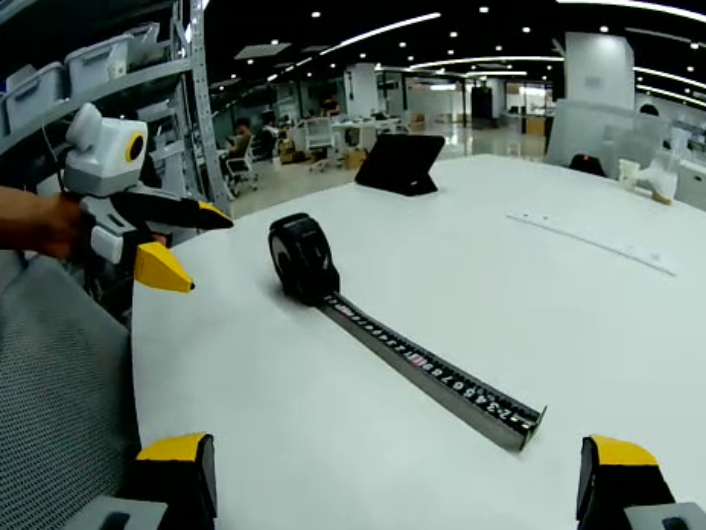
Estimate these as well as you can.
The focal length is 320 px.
**Tell me the distance from the viewpoint to the case seen at (x=306, y=255). Report lengths in feet. Tell me briefly.**
Roughly 1.1 feet.

**Where along the depth axis is point (x=282, y=197), counting from the camera (feet)? Tell me briefly.**
About 11.8 feet from the camera.

**How much farther away does point (x=481, y=136) sit than point (x=233, y=463) (feet)? Tell me briefly.**
Close to 14.2 feet.

